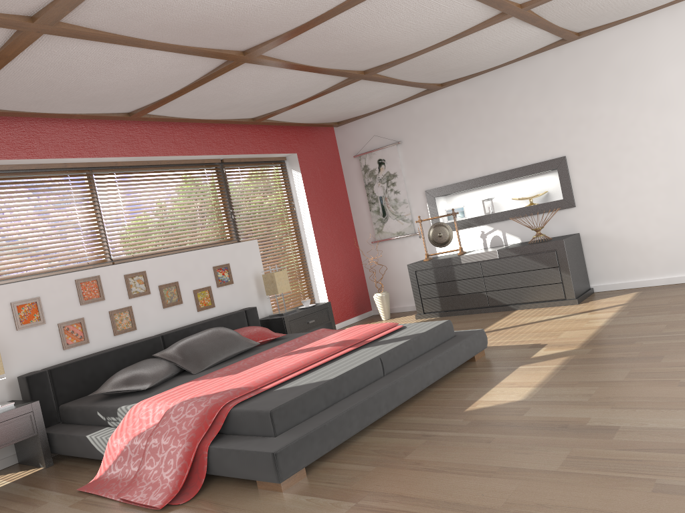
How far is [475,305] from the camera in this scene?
603 centimetres

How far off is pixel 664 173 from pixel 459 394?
3280 mm

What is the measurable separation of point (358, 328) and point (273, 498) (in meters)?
1.93

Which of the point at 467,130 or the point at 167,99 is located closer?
the point at 167,99

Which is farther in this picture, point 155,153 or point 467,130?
point 467,130

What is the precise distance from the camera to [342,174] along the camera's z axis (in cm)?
746

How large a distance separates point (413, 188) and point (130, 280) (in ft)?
11.2

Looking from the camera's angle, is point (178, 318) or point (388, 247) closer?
point (178, 318)

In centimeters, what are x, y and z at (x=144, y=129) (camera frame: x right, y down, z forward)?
(-176, -113, 529)

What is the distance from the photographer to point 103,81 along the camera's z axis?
3770 mm

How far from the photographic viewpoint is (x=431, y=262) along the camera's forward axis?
6.26 metres

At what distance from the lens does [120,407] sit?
359 cm

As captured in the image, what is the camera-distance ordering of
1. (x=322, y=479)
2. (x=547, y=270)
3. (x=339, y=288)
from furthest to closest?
(x=339, y=288) → (x=547, y=270) → (x=322, y=479)

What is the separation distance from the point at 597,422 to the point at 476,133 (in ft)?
13.9

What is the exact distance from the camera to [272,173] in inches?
265

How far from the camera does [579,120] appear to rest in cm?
568

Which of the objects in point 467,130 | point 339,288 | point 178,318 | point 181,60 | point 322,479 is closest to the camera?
point 322,479

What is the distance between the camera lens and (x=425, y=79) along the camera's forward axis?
565 centimetres

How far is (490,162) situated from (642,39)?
1.76 meters

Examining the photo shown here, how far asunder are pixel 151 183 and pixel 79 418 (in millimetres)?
2353

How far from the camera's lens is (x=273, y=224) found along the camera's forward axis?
21.8ft

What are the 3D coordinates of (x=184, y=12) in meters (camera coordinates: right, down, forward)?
(-0.81, -1.25, 3.03)

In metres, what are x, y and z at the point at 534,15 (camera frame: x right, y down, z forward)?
(1.43, -1.80, 4.42)
